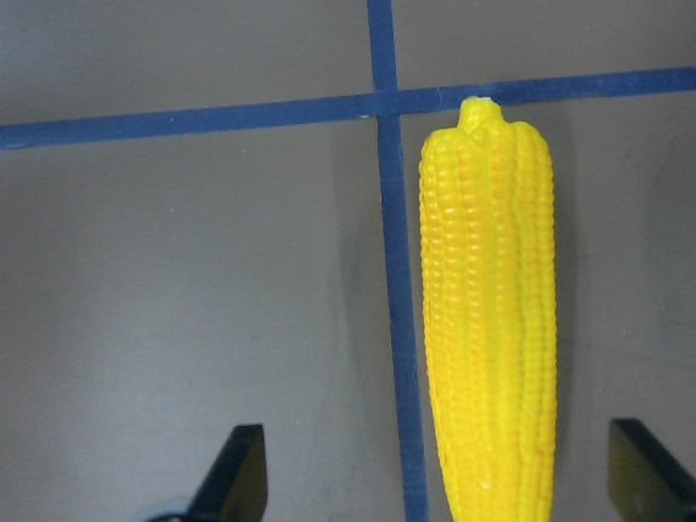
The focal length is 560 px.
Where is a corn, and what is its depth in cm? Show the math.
Pixel: (486, 302)
Endpoints: (423, 311), (555, 308)
Apparent size = √((555 - 423)² + (311 - 308)²) = 132 px
Physical size ≈ 4.7 cm
Depth = focal length × physical size / apparent size = 560 × 4.7 / 132 = 19.9 cm
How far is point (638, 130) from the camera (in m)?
0.233
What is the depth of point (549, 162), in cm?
19.8
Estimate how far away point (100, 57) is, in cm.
23.4
